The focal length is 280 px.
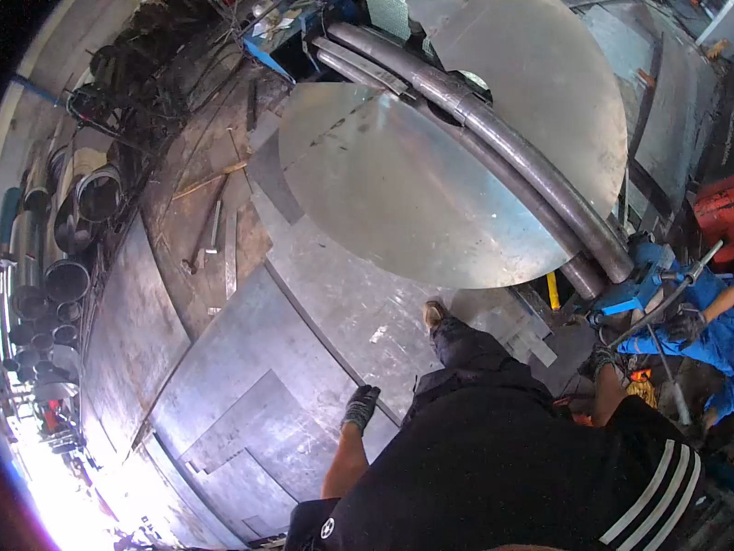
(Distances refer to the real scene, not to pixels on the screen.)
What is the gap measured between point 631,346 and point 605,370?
1.025m

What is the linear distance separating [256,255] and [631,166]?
7.917 ft

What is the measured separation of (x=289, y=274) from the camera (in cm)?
153.4

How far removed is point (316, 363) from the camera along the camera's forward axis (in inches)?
57.78

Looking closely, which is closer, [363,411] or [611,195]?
[363,411]

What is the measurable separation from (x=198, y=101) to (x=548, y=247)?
296.6 cm

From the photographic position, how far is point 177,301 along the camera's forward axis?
1.869 m

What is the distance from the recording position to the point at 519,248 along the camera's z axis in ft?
3.250

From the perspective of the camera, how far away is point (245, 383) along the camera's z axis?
158.9cm

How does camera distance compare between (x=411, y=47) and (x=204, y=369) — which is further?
(x=204, y=369)

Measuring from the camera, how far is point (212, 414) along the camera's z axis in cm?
166.4

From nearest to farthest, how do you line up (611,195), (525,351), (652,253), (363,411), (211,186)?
(363,411), (652,253), (611,195), (525,351), (211,186)

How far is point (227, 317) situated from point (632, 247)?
7.577 ft

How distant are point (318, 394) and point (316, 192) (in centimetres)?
107.0

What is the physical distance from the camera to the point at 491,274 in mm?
997

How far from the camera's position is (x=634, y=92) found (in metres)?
0.974

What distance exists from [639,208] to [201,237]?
2.966m

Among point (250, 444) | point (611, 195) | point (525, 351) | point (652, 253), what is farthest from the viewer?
point (250, 444)

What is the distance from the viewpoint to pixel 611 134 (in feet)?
2.632

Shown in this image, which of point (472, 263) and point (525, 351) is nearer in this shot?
point (472, 263)

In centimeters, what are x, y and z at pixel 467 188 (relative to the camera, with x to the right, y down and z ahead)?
(40.6, -35.9, 106.3)

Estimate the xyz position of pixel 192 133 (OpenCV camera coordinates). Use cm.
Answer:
(-159.6, -122.5, 191.5)

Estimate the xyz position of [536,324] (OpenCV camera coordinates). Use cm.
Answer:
(87.0, 26.0, 125.2)
